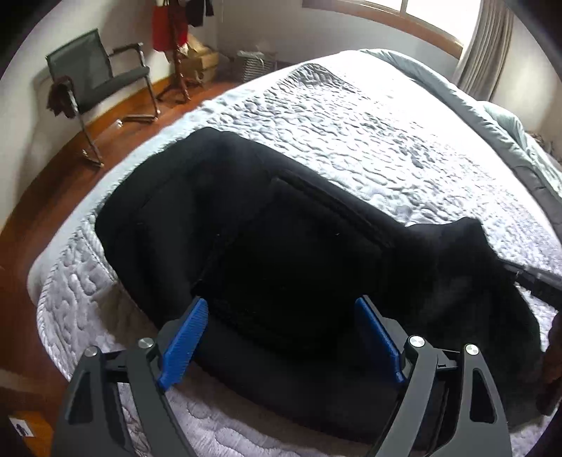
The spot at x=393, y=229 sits 0.129 metres from the camera.
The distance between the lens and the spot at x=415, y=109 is 0.508 metres.
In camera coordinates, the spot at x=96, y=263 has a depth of 0.153 metres.
